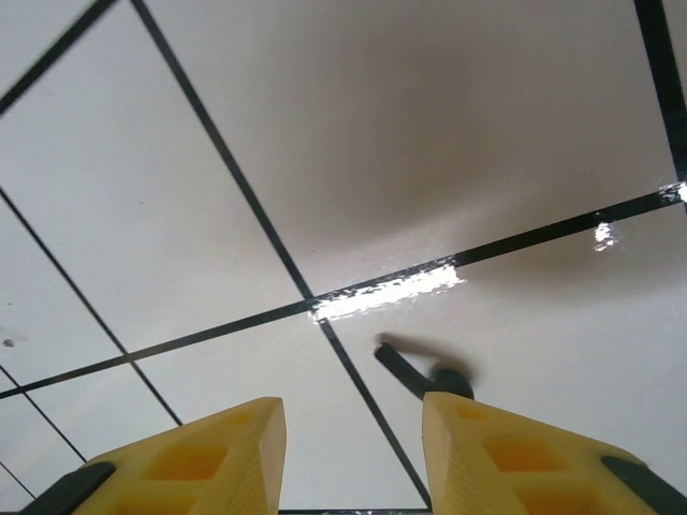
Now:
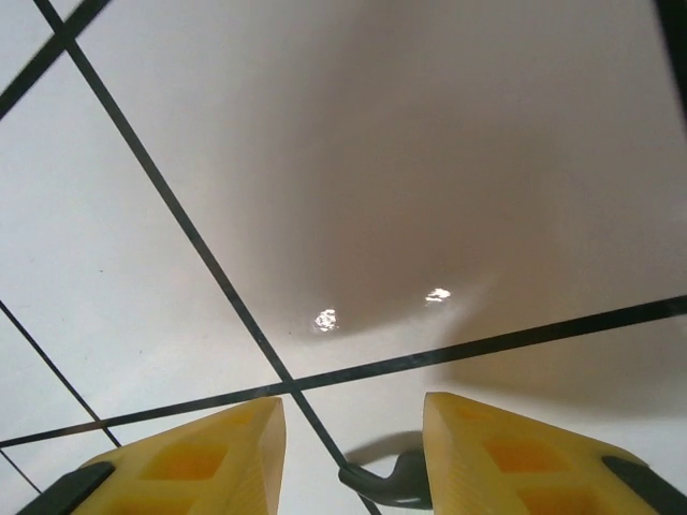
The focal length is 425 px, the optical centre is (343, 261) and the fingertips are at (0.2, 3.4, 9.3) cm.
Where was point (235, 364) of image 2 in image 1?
[262, 286]
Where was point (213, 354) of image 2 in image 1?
[241, 277]
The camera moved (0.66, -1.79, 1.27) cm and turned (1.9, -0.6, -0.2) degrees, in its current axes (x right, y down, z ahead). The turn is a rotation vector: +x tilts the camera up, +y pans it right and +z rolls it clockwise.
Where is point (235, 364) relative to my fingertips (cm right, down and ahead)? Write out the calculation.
In image 1: (262, 286)
Lens distortion: small
With the camera's turn undone = (262, 286) rotated by (-1.9, 0.6, 0.2) degrees = (266, 300)
Disparity in y = 300 - 364 = -64 px
Pixels from centre = 300 - 261 = 39 px
Depth = (focal length × move down - pixels from centre × move ahead) / disparity = (425 × (-1.79) - 39 × 1.27) / (-64) = (-760.75 - 49.53) / (-64) = -810.28 / (-64) = 12.7 cm
Right of the camera = (x - centre x) × depth / focal length = (235 - 343) × 12.7 / 425 = -3.2 cm
Down from the camera = (y - centre y) × depth / focal length = (364 - 261) × 12.7 / 425 = 3.1 cm
From the fingertips = (right, down, depth) - fingertips = (-3.2, 3.1, 12.7) - (0.2, 3.4, 9.3) = (-3.4, -0.3, 3.4) cm
If I closed now, would that point be between the fingertips? no
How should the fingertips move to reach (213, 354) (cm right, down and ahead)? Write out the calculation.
In image 1: (241, 277)
Lens distortion: small
With the camera's turn undone = (241, 277) rotated by (-1.9, 0.6, 0.2) degrees = (245, 291)
Disparity in y = 291 - 354 = -63 px
Pixels from centre = 291 - 261 = 30 px
Depth = (focal length × move down - pixels from centre × move ahead) / disparity = (425 × (-1.79) - 30 × 1.27) / (-63) = (-760.75 - 38.1) / (-63) = -798.85 / (-63) = 12.7 cm
Right of the camera = (x - centre x) × depth / focal length = (213 - 343) × 12.7 / 425 = -3.9 cm
Down from the camera = (y - centre y) × depth / focal length = (354 - 261) × 12.7 / 425 = 2.8 cm
From the fingertips = (right, down, depth) - fingertips = (-3.9, 2.8, 12.7) - (0.2, 3.4, 9.3) = (-4.1, -0.6, 3.4) cm
If I closed now, would that point be between the fingertips? no
